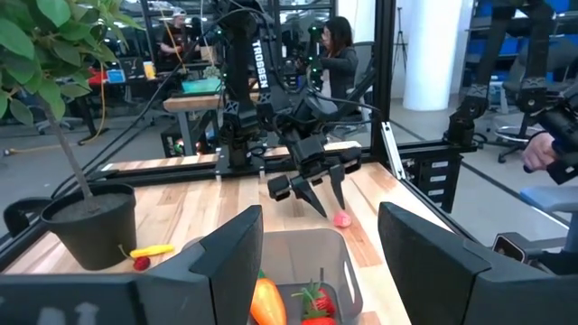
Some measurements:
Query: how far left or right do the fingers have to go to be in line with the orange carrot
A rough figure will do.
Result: 4 cm to the left
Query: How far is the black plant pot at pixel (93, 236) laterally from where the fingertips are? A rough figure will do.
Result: 30 cm to the left
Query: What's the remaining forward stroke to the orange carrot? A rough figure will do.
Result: approximately 16 cm
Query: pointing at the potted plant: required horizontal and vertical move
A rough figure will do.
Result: 27 cm to the left / 7 cm up
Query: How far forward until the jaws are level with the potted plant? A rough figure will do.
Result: approximately 25 cm
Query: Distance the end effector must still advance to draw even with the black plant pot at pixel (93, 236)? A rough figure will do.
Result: approximately 26 cm
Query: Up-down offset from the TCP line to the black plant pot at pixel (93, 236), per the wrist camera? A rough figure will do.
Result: 18 cm down
